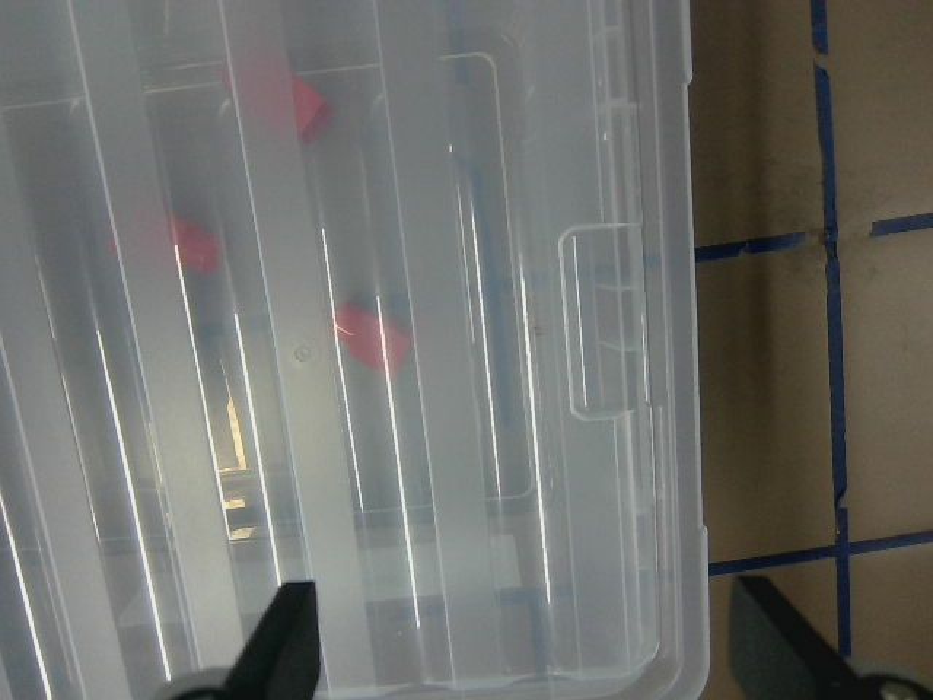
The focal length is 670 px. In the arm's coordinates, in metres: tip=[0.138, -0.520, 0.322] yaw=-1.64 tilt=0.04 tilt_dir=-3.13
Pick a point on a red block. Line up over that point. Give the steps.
Red block: at (360, 331)
Going straight down, the gripper lands at: (486, 369)
Gap right in the picture ≈ -0.075 m
Gap up in the picture ≈ 0.039 m
Picture right, in the arm's axes = (cos(yaw), sin(yaw)) = (cos(-1.64), sin(-1.64)) = (-0.069, -0.998)
Picture up, in the arm's axes = (-sin(yaw), cos(yaw)) = (0.998, -0.069)
Move = gap right · picture right + gap up · picture up = -0.075 · (-0.069, -0.998) + 0.039 · (0.998, -0.069) = (0.044, 0.072) m
Goal = tip + move = (0.138, -0.520) + (0.044, 0.072) = (0.182, -0.448) m
Distance to move = √(0.044² + 0.072²) = 0.084 m
Lined up before moving (within 0.02 m)? 0.084 ≥ 0.02, so no
